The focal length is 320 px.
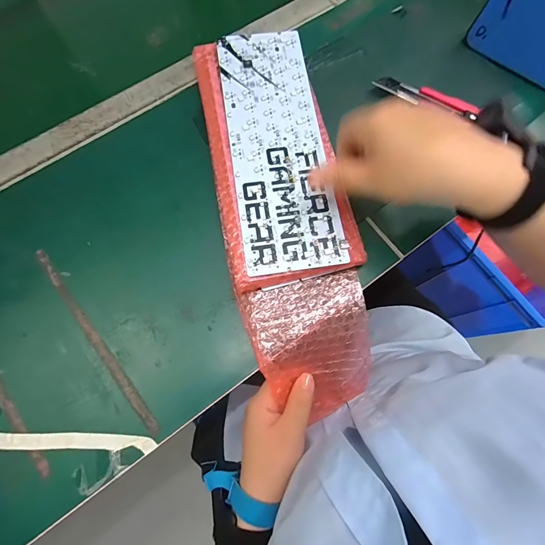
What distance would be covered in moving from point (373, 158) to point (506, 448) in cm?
19.7

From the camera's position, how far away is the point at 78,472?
0.867ft

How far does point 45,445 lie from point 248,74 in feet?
1.316

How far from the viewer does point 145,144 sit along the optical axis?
0.347 meters

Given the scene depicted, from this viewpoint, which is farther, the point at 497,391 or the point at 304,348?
the point at 304,348

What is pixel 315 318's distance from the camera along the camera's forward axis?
0.297 metres

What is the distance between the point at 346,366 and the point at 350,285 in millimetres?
78

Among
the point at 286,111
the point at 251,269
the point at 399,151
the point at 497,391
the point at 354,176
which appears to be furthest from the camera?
the point at 286,111

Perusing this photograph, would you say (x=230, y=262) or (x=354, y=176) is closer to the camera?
(x=354, y=176)

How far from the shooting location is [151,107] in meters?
0.363

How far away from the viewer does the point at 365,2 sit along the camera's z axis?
413 mm

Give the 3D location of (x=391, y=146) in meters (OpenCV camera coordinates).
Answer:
(0.086, -0.091, 0.234)

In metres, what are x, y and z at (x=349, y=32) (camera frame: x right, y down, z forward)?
(0.095, -0.296, 0.399)

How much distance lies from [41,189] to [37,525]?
296 millimetres

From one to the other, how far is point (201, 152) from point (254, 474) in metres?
0.315

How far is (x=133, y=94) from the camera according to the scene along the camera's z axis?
14.44 inches

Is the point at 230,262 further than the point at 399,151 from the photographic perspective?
Yes

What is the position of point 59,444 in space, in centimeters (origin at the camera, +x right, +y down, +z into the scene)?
(-17.6, 14.2, 26.7)

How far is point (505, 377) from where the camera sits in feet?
0.662

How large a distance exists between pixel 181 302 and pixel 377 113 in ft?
0.755

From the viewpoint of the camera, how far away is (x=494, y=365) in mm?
219

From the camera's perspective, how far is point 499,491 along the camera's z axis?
15.9 centimetres

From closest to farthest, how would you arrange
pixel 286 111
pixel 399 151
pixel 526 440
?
pixel 526 440 < pixel 399 151 < pixel 286 111
